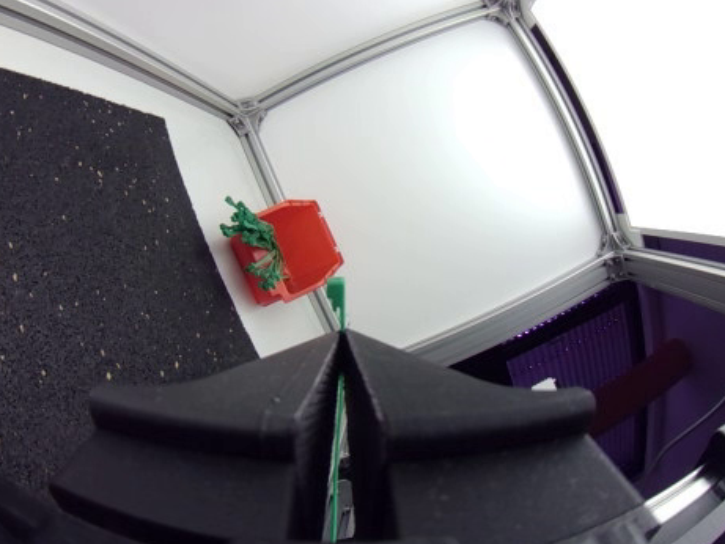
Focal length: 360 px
**Question:** Okay, the point at <159, 27> versus the red box at <296, 255>: which one's closer to the camera?
A. the point at <159, 27>
B. the red box at <296, 255>
**Answer:** A.

**Question:** Give an estimate of the distance between the point at <159, 27> and the red box at <296, 255>.
A. 0.290 m
B. 0.888 m
C. 0.507 m
**Answer:** C.

**Question:** For my depth test, please say which of the point at <365, 186> and the point at <554, 334> is the farther object.
A. the point at <554, 334>
B. the point at <365, 186>
**Answer:** A.

**Question:** In this picture, how far from the camera is the point at <604, 257>?
A. 0.748 m
B. 0.377 m
**Answer:** A.

